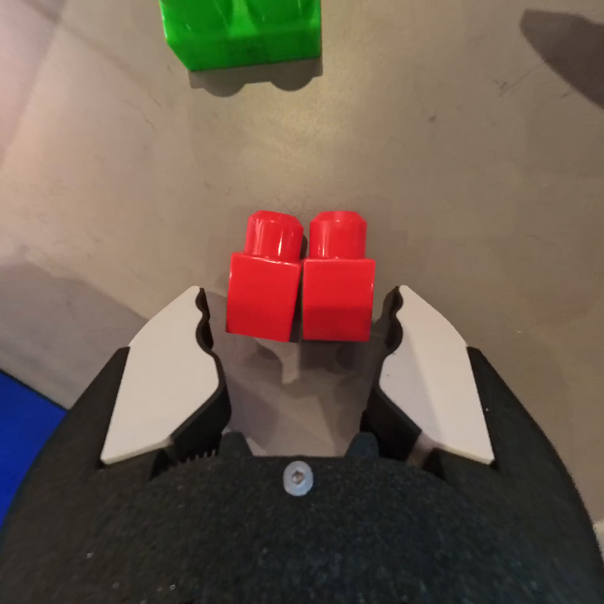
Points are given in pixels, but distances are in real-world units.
The distance separating the spot at pixel [328, 299] and the spot at pixel [359, 355] is roughly 5.8 cm.
The picture puts the spot at pixel [359, 355] at a depth of 15.5 cm.
The z-distance from the camera to the spot at pixel [328, 299] is 11.3 cm.
